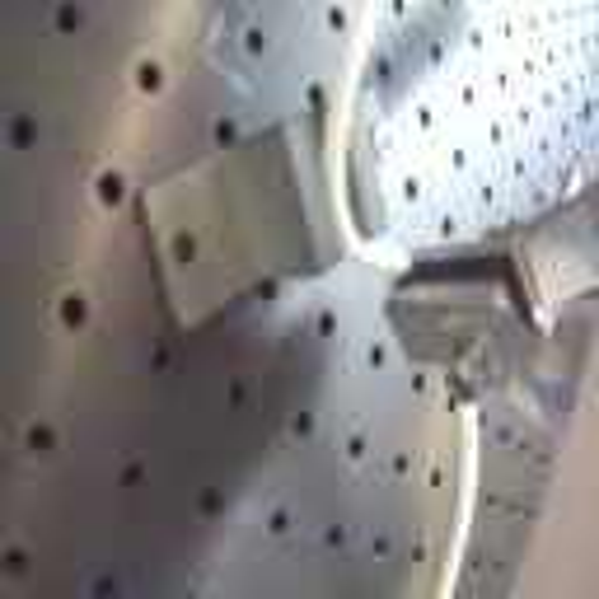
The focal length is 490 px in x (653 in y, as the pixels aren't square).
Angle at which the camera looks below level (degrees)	53
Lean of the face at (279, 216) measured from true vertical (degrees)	1
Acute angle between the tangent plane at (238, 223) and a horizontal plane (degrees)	2
